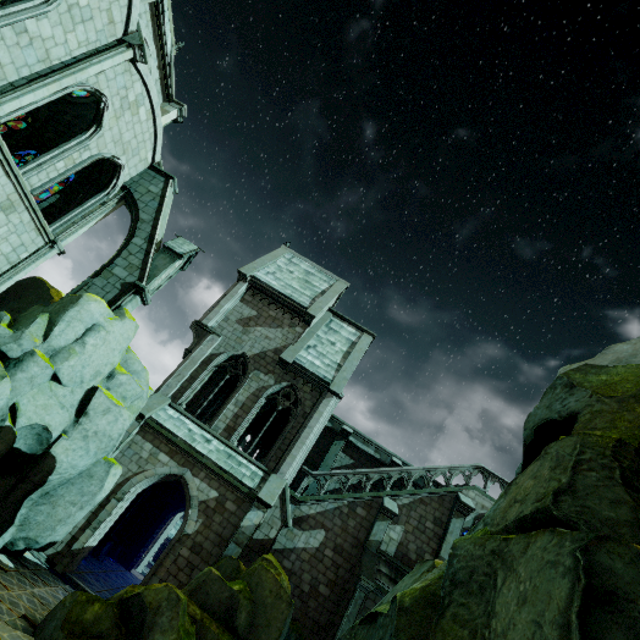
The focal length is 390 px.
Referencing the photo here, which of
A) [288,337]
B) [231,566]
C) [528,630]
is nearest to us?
[528,630]

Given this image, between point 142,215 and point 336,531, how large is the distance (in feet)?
56.1

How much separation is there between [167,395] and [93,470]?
18.2ft

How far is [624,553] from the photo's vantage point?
9.49 feet

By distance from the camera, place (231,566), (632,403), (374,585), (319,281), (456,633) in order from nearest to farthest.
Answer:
1. (456,633)
2. (632,403)
3. (231,566)
4. (374,585)
5. (319,281)

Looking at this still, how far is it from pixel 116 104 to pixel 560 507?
19.4 meters

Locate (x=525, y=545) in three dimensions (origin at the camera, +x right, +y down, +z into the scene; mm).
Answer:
(1964, 2179, 3841)

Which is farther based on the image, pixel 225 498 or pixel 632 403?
pixel 225 498

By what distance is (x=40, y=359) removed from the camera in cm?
1168

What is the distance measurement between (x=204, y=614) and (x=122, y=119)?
1891 centimetres

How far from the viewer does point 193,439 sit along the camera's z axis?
57.1ft

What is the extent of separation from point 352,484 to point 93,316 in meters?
15.8

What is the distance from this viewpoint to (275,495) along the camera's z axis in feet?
54.6

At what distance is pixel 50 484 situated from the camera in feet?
40.4

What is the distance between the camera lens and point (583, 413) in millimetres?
5837

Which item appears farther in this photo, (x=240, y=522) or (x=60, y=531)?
(x=240, y=522)

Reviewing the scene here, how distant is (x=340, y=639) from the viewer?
5829 millimetres

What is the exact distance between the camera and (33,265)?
1543cm

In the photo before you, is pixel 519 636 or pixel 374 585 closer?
pixel 519 636

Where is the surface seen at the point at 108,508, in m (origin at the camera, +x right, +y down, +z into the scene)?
(-8.64, 7.67, 15.18)

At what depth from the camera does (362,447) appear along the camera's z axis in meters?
22.6

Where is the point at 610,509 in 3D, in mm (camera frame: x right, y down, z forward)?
(2688, 1781, 3777)

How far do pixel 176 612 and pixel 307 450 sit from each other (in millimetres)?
9715
